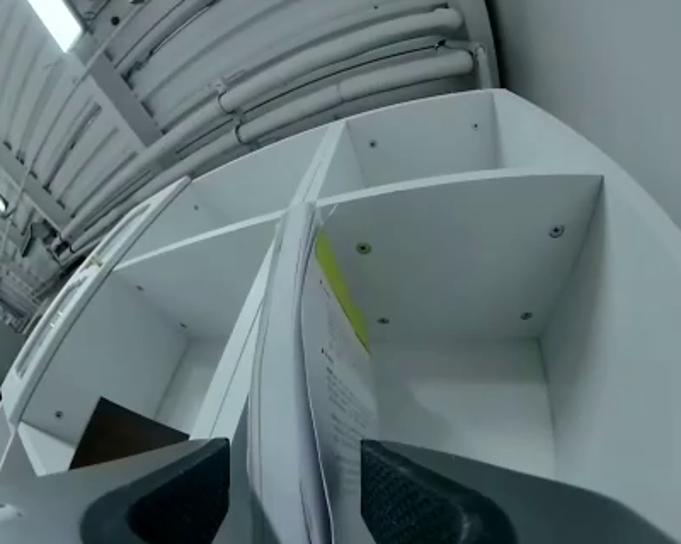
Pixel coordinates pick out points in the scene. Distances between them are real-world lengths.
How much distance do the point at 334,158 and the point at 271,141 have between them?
99.6 cm

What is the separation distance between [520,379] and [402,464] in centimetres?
32.4

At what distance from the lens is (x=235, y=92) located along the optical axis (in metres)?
0.942

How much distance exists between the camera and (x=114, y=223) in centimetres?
157.2

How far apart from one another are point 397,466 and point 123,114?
6.607ft

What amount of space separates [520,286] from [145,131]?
6.554 feet

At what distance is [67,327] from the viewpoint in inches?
10.66

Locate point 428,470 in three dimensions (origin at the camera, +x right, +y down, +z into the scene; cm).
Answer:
(2.8, 5.6, 6.2)

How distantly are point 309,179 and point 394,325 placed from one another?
22.0 centimetres

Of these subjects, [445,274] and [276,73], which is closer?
[445,274]

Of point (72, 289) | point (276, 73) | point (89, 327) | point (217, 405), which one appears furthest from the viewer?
point (276, 73)

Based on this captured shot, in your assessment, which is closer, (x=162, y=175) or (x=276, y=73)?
(x=276, y=73)

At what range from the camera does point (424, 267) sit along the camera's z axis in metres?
0.275

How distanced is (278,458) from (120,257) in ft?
1.686

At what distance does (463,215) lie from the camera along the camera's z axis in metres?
0.226

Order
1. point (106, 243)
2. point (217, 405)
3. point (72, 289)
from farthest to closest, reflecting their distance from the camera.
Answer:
point (106, 243), point (72, 289), point (217, 405)

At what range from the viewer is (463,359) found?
1.110 ft

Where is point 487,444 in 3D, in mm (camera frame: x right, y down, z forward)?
(185, 195, 254)

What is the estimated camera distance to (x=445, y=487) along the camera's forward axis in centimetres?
5.2

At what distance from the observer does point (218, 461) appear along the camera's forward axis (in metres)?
0.070

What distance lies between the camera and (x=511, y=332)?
1.070ft

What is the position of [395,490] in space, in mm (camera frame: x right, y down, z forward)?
(21, 67, 65)

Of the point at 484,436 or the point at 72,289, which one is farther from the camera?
the point at 72,289
